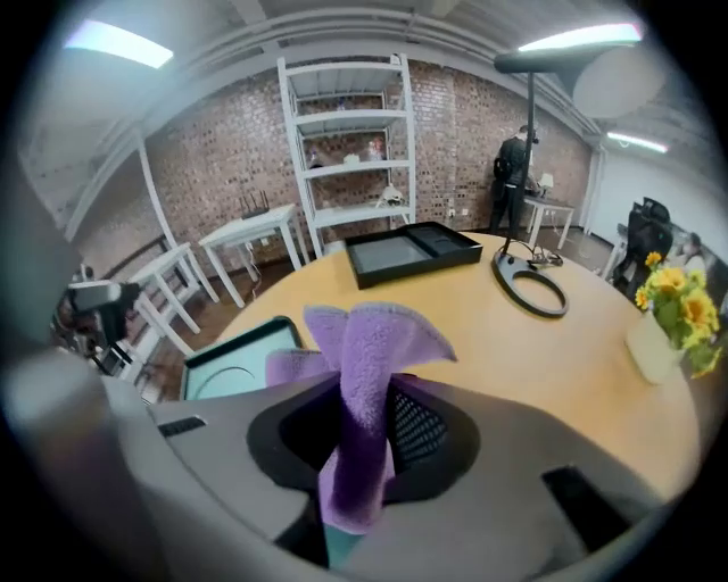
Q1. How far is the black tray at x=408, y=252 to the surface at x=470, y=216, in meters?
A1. ~2.528 m

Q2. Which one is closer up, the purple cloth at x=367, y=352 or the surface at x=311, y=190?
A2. the purple cloth at x=367, y=352

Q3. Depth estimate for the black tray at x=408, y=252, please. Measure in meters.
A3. ~0.427 m

